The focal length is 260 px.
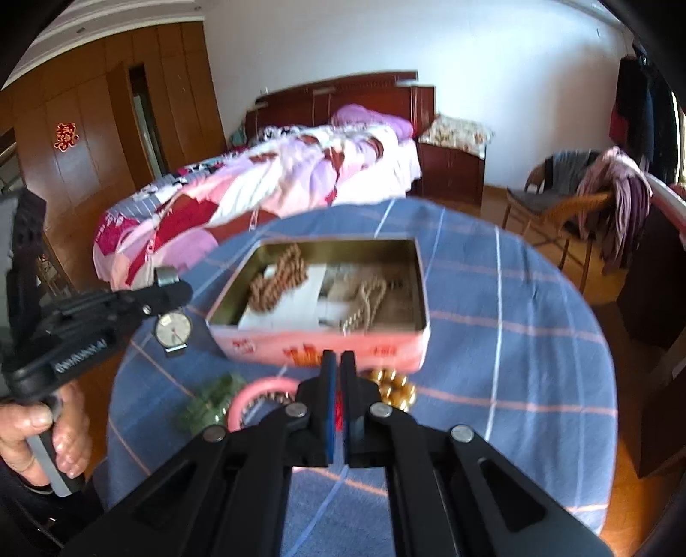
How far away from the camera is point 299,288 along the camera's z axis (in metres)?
0.311

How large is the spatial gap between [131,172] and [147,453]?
3.096 m

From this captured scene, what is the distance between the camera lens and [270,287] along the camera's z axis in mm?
282

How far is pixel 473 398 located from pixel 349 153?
1120 mm

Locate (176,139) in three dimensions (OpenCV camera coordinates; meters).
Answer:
(-1.883, -1.819, 2.299)

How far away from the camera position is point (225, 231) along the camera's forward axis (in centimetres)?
60.0

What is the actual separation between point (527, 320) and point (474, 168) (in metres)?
1.788

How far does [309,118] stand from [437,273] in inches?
94.58

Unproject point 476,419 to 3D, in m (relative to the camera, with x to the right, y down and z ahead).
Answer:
(0.108, 0.096, 0.162)

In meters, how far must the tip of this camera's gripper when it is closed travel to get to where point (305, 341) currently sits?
0.077

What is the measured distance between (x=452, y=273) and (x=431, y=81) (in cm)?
217.7

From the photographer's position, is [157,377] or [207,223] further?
[207,223]

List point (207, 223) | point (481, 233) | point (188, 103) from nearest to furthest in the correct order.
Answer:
point (481, 233)
point (207, 223)
point (188, 103)

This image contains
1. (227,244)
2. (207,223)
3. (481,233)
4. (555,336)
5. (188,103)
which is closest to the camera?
(555,336)

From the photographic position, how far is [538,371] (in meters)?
0.173

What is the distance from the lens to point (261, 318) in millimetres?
279

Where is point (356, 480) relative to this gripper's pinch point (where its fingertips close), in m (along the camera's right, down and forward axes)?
(0.013, 0.092, 0.016)

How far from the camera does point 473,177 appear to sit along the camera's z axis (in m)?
1.581

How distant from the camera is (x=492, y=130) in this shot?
153.2cm

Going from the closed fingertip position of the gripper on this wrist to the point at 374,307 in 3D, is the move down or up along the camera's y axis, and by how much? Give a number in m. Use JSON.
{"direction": "up", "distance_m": 0.022}

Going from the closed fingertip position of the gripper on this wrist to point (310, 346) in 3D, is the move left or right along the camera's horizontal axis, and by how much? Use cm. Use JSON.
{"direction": "left", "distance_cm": 2.1}

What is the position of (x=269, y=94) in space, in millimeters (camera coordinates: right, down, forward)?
(-695, -2115, 2143)

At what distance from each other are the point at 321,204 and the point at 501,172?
6.156ft

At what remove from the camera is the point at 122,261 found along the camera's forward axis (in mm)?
742

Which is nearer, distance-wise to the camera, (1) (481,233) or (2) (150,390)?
(2) (150,390)

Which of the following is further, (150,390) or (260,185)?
(260,185)

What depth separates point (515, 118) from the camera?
134.8 centimetres
